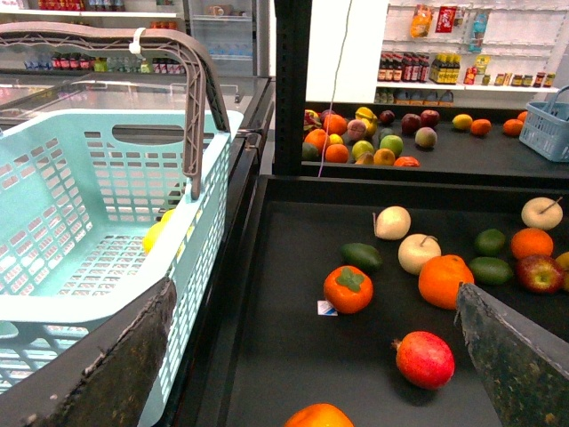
> Looking at the picture, what's the actual width of the pomegranate at (x=425, y=359)? A rough figure will do.
75 mm
> Based on this photo, what's the distance between the lemon at (x=463, y=120) and the pomegranate at (x=425, y=359)? A rough figure will do.
roughly 1401 mm
> What's the 3D distance the handle at (x=64, y=37) to the pale green basket at (x=84, y=193)? A rough figure will do.
294 mm
